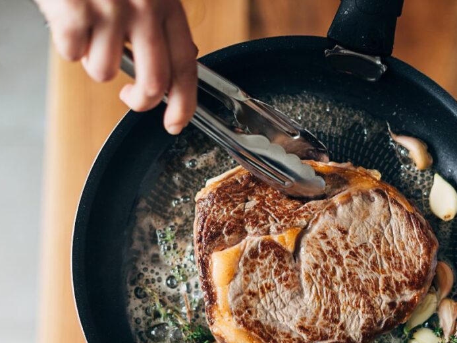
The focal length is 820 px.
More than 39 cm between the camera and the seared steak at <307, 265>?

yes

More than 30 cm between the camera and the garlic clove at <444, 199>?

yes

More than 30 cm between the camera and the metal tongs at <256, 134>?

yes

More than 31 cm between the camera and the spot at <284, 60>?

yes

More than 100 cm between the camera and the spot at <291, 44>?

no

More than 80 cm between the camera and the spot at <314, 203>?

no

